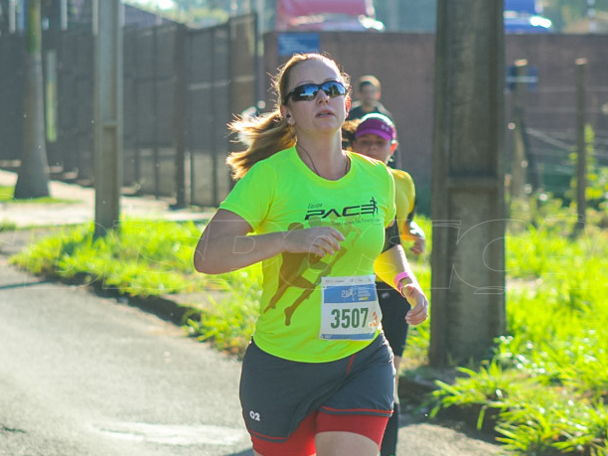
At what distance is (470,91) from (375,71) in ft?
51.6

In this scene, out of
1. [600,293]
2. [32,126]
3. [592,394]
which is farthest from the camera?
[32,126]

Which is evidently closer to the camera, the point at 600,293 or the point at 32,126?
the point at 600,293

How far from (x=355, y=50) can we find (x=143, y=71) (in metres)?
4.05

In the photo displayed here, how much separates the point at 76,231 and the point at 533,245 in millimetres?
5241

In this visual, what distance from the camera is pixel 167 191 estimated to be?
67.9ft

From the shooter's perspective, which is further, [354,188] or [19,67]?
[19,67]

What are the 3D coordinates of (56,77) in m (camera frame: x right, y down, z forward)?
(-4.70, -2.85, 24.15)

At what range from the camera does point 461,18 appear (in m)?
7.97

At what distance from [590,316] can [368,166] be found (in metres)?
5.52

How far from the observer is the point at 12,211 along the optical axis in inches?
766

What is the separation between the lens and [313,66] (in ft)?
12.9

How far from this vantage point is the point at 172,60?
20759 mm

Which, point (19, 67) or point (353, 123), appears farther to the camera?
point (19, 67)

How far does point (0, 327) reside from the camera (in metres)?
10.0

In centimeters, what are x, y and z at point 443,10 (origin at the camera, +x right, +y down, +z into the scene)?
(88, -137, 802)

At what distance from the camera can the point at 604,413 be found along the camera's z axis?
653 centimetres

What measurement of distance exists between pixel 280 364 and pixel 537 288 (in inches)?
262

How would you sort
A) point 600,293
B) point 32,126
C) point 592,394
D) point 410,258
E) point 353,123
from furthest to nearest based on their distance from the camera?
1. point 32,126
2. point 410,258
3. point 600,293
4. point 592,394
5. point 353,123

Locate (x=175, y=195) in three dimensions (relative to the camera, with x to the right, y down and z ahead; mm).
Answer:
(-2054, -523, 20368)

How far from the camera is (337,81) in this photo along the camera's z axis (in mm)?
3882

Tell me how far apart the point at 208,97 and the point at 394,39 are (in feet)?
18.2

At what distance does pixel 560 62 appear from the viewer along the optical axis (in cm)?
2494
